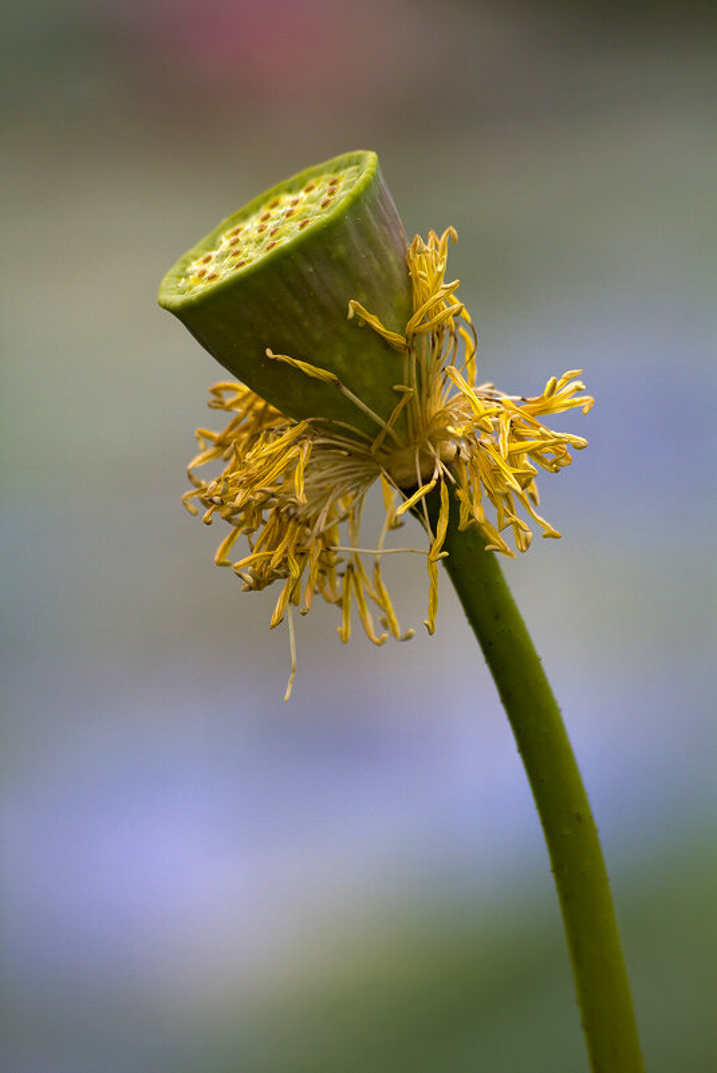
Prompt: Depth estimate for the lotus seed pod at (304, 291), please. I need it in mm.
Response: It's about 274 mm away.

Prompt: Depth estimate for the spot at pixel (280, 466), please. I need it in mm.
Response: It's about 291 mm away.

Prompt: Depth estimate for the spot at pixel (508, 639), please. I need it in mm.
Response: It's about 283 mm away.

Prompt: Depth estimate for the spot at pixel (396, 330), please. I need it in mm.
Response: It's about 287 mm away.

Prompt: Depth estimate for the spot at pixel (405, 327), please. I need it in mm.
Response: It's about 287 mm away.

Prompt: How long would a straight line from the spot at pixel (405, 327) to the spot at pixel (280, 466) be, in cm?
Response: Around 3.5 cm, point to point.

